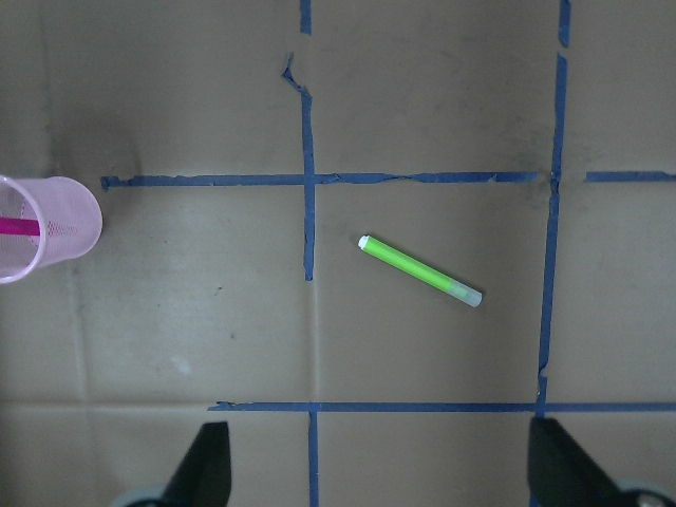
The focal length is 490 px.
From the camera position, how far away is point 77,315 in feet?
1.673

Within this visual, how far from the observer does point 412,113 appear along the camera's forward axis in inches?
18.36

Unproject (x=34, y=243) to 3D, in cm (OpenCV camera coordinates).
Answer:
(-31.3, -0.7, 49.1)

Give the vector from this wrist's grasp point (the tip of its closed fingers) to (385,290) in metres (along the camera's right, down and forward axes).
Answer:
(0.031, -0.019, 0.336)

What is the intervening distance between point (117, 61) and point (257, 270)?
0.241 metres

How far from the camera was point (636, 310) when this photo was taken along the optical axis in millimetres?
491

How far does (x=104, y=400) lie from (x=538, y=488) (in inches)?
19.97

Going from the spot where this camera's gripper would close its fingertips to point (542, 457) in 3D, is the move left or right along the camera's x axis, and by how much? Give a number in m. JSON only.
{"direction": "right", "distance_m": 0.044}

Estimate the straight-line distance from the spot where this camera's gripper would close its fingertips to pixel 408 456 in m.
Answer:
0.405

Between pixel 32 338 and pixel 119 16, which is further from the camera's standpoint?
pixel 32 338

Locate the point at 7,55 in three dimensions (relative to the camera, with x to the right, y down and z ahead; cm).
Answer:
(-32.5, -18.8, 46.8)

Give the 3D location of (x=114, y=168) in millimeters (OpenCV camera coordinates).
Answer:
(-227, -81, 483)

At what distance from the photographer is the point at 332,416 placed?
520 mm

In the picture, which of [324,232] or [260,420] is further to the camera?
[260,420]

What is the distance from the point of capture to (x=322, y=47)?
45.9 cm

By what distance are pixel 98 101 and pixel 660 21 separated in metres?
0.535

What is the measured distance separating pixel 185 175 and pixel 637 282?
46.2cm

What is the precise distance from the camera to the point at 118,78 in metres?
0.469

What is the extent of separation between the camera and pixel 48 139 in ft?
1.577

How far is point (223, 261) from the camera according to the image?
0.496 m

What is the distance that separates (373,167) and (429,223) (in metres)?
0.078

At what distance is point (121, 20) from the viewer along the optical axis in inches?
18.11

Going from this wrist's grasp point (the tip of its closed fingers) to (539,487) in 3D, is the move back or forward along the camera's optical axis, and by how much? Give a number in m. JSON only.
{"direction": "back", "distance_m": 0.023}

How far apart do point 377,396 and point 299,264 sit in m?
0.163
